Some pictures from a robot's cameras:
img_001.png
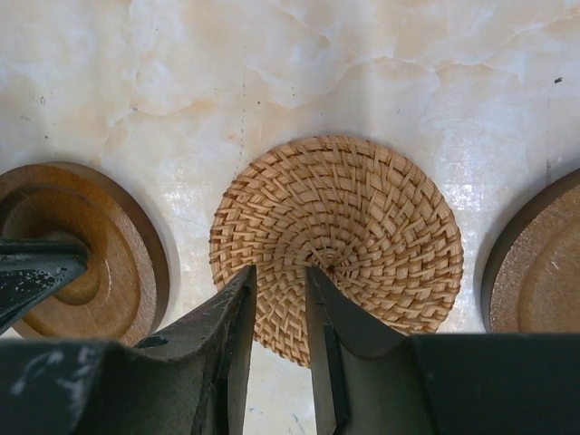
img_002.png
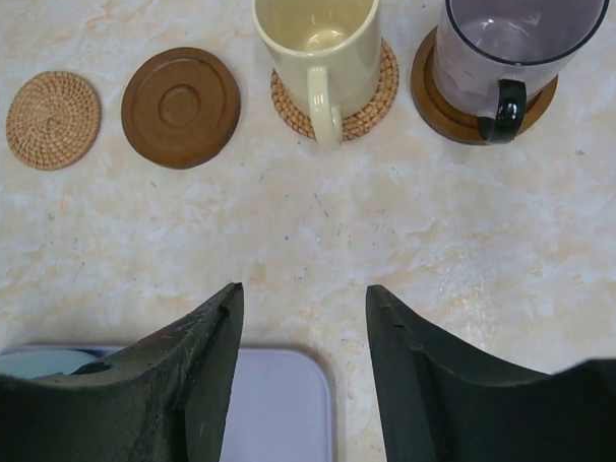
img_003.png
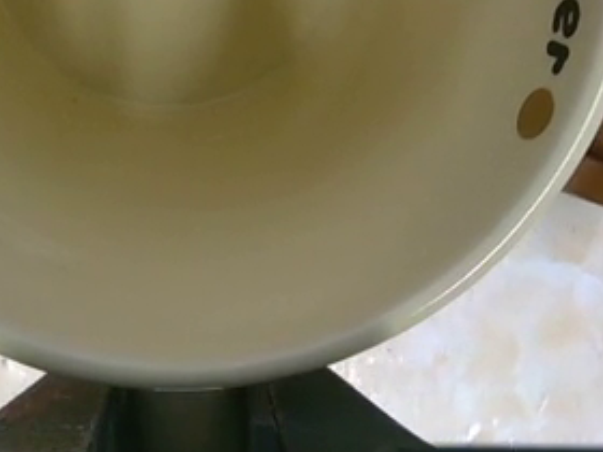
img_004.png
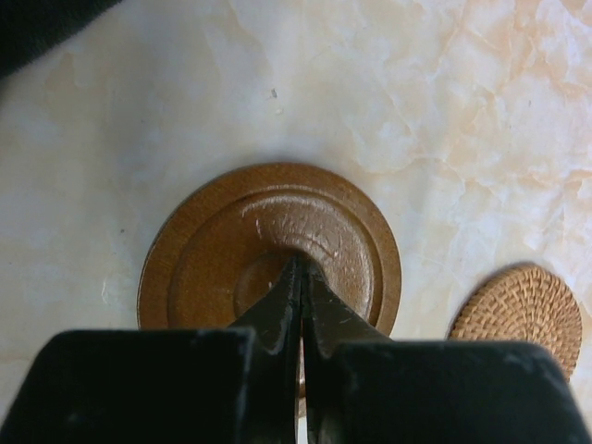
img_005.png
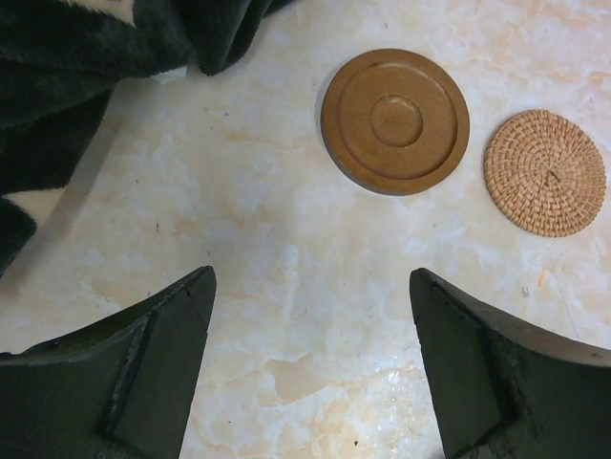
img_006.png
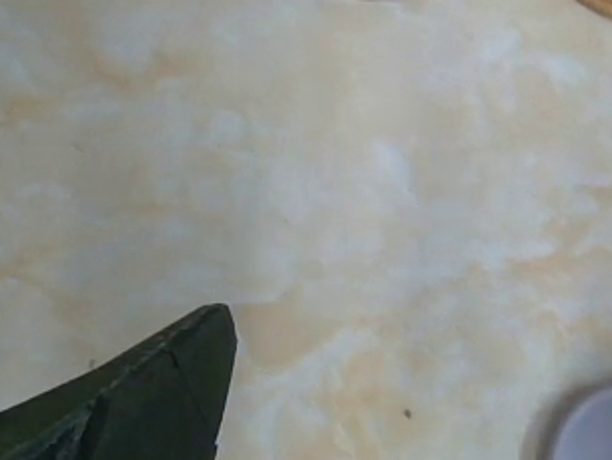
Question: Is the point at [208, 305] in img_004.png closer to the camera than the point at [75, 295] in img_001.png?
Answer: yes

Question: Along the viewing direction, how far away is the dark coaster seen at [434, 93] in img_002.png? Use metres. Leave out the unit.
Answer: 0.310

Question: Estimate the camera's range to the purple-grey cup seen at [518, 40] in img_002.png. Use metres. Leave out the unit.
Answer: 0.296

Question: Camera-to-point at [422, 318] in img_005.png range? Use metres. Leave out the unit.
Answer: 0.132

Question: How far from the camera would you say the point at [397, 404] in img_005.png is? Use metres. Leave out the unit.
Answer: 0.248

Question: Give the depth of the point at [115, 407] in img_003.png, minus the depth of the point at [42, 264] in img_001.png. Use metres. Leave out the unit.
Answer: -0.060

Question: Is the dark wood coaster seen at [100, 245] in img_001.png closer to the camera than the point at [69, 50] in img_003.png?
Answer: no

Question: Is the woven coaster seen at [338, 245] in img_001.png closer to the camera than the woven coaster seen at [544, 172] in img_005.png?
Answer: yes

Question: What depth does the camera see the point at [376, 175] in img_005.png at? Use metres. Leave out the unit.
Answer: 0.259

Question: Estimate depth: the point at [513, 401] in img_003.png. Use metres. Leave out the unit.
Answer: 0.227

